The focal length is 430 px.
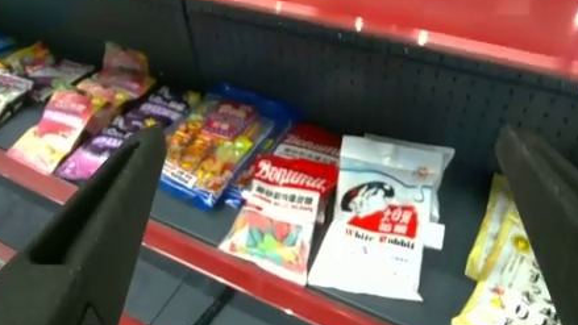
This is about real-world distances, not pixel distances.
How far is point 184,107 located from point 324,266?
40.1 centimetres

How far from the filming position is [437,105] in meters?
0.627

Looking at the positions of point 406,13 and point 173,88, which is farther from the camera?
point 173,88

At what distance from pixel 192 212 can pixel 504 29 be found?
1.676 feet

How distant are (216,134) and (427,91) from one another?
33.1 centimetres

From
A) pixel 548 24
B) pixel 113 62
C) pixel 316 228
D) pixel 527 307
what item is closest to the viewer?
pixel 548 24

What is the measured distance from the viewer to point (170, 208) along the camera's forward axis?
640mm

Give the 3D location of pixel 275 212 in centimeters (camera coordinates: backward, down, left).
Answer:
(-59.5, 6.9, 1.7)

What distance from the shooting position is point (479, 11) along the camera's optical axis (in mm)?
209

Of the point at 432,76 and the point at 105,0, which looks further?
the point at 105,0

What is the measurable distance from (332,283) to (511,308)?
8.15 inches

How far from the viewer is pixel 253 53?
2.368 ft

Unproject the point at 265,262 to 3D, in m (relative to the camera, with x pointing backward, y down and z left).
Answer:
(-0.567, 0.131, 0.030)

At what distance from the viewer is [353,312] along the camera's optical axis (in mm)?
527

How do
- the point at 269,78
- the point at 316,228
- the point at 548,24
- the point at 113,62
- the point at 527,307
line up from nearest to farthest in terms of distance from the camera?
the point at 548,24 → the point at 527,307 → the point at 316,228 → the point at 269,78 → the point at 113,62

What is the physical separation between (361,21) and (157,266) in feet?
3.032

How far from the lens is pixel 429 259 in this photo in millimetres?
564

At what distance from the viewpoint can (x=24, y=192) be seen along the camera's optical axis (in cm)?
120.0

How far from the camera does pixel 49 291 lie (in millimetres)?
73

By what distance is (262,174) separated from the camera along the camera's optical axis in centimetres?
63.1

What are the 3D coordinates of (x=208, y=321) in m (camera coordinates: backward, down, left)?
(-0.935, 0.342, 0.171)

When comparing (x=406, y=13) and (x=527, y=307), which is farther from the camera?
(x=527, y=307)

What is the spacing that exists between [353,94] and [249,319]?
54.3 centimetres
